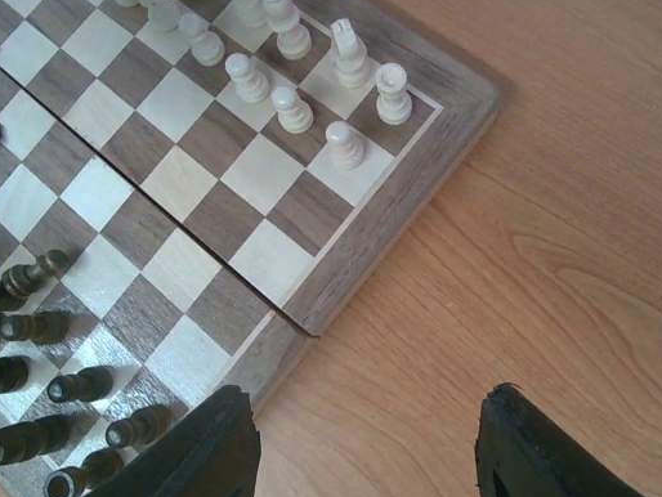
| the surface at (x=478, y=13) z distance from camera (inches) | 10.3 |
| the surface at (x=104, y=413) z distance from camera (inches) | 9.4 |
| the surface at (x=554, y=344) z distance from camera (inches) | 9.1 |
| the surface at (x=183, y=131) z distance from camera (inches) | 10.0 |
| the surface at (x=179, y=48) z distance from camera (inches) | 10.3 |
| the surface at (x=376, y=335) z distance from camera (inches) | 9.7 |
